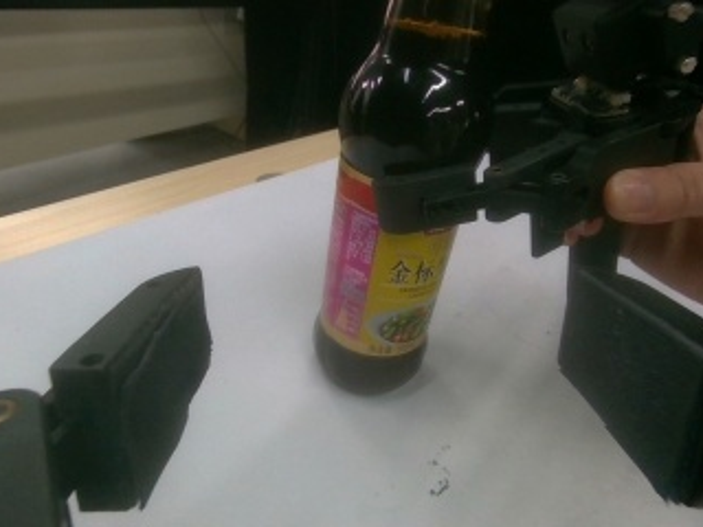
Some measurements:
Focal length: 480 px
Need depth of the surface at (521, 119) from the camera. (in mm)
The surface at (521, 119) sits about 226 mm away.
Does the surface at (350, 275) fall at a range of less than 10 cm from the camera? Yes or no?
no
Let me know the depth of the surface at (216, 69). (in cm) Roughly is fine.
It's about 171 cm away.
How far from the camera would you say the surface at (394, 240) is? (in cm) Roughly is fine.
21 cm.
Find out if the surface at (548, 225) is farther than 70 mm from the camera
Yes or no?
yes
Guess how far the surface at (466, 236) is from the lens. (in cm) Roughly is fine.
44 cm or so.
